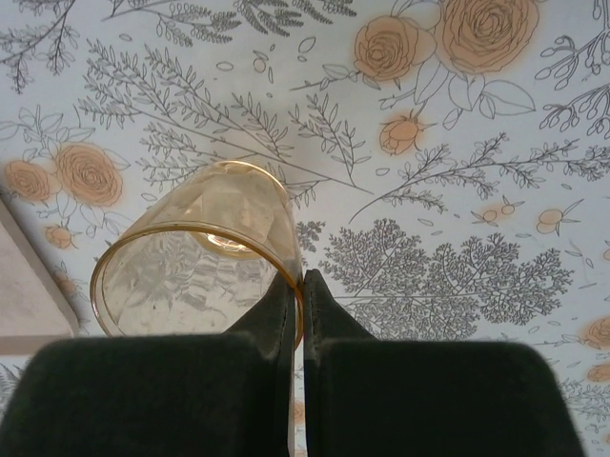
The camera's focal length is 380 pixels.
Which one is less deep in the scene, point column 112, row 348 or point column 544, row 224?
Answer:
point column 112, row 348
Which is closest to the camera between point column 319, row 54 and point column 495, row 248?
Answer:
point column 319, row 54
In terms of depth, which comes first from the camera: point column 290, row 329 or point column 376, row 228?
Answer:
point column 290, row 329
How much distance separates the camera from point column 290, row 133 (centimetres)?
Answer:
approximately 18.7 cm
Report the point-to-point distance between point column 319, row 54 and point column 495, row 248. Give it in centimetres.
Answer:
approximately 14.0 cm
